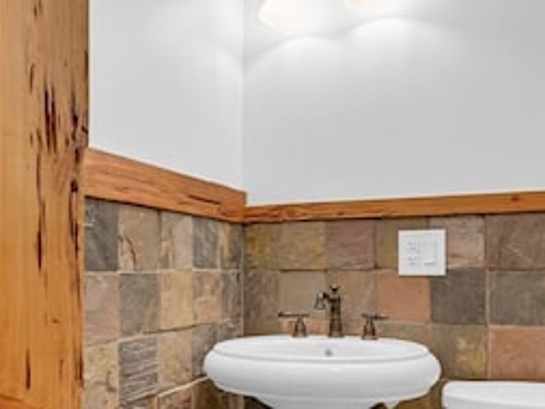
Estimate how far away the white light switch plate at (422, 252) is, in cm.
165.1
